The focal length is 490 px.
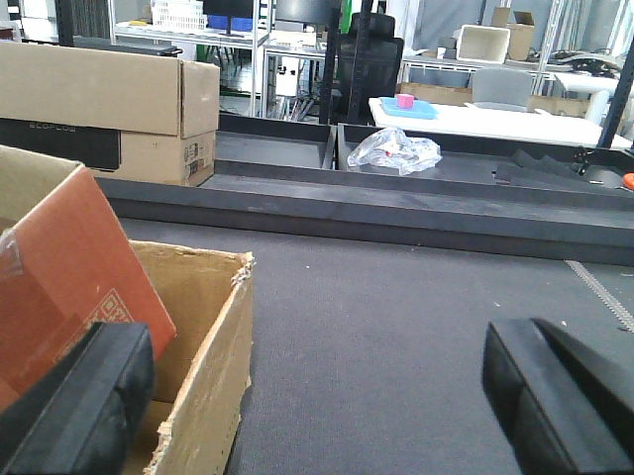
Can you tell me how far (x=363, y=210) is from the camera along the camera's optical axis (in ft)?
2.949

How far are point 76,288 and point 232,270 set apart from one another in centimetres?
15.8

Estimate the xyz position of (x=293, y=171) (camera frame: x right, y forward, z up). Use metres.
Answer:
(-0.054, 1.187, 0.120)

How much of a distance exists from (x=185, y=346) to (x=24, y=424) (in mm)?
427

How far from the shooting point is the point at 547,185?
1458mm

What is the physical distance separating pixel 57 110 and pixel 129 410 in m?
0.912

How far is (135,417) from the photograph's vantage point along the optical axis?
3.73 inches

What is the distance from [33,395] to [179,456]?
0.235 meters

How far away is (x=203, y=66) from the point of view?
949mm

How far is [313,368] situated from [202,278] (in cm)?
22.3

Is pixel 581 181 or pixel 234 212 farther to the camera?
pixel 581 181

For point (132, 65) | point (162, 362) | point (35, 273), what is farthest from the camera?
point (132, 65)

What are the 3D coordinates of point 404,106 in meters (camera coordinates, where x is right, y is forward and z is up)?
(0.415, 2.306, 0.540)

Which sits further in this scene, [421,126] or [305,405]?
[421,126]

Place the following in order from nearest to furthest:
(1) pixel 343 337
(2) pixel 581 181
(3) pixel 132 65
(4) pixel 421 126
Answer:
(1) pixel 343 337
(3) pixel 132 65
(2) pixel 581 181
(4) pixel 421 126

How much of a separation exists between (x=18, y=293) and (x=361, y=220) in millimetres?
691

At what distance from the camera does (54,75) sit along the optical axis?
0.848 m

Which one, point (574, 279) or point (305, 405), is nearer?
point (305, 405)

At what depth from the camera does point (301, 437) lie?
1.670 feet

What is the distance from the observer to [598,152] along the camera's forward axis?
1.823 meters

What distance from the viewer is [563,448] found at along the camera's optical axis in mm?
73

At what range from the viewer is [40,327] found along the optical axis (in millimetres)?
277

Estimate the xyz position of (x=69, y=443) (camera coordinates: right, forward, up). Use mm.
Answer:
(-36, 72, -33)
